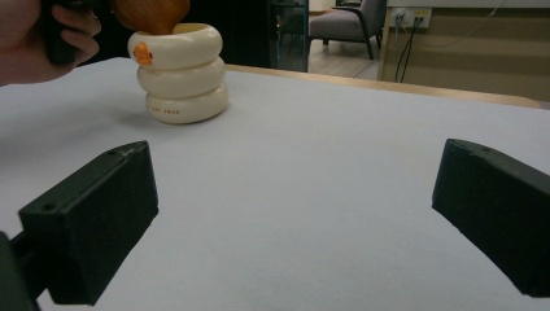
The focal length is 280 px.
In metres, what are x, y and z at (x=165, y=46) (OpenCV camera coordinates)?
(-0.110, -0.110, 0.283)

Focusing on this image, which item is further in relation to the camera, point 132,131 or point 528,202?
point 132,131

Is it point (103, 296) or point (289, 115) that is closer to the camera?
point (103, 296)

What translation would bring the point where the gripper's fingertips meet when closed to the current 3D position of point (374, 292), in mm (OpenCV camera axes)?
(44, 66, 37)

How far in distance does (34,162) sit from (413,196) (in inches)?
13.83

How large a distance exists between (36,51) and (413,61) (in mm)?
1476

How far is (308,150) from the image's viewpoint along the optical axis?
27.4 centimetres

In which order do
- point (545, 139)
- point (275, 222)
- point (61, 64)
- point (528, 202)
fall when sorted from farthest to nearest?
point (61, 64) > point (545, 139) > point (275, 222) > point (528, 202)

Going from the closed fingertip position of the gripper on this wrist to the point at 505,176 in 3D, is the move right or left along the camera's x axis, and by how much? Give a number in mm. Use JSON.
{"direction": "right", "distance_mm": 47}

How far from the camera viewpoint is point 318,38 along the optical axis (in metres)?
3.229

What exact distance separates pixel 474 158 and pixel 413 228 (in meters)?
0.123

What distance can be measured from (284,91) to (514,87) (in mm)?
1298

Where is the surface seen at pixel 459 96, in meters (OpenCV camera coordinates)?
(0.277, -0.088, 0.419)

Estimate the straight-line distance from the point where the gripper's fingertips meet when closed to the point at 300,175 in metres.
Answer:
0.129

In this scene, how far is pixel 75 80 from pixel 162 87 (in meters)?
0.338

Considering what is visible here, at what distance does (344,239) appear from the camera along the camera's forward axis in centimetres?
18.0

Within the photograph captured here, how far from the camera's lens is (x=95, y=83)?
0.501 metres

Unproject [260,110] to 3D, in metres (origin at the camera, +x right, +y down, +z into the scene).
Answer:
(-0.019, -0.058, 0.365)

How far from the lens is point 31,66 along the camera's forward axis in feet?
0.945

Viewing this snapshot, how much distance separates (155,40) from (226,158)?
0.141 m

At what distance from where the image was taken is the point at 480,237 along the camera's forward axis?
7.5 cm

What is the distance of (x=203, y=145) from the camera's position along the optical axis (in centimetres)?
29.2

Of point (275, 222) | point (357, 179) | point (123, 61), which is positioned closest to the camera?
point (275, 222)

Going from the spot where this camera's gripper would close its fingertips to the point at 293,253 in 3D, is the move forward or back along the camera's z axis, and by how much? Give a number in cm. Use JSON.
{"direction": "forward", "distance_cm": 6.1}

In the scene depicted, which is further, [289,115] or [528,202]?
[289,115]

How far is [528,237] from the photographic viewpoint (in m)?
0.063

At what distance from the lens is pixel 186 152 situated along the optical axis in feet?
0.930
